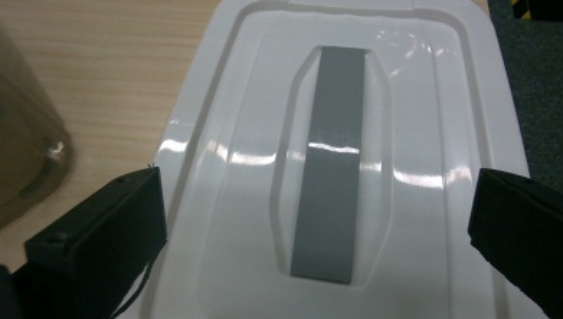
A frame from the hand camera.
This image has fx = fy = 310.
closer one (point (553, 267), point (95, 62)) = point (553, 267)
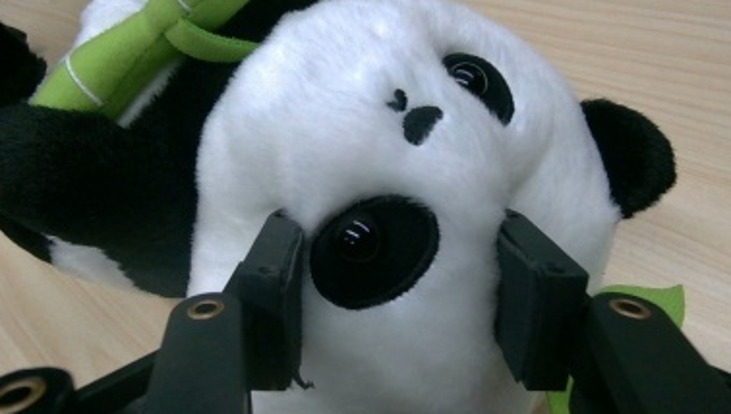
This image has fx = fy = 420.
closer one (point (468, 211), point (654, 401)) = point (654, 401)
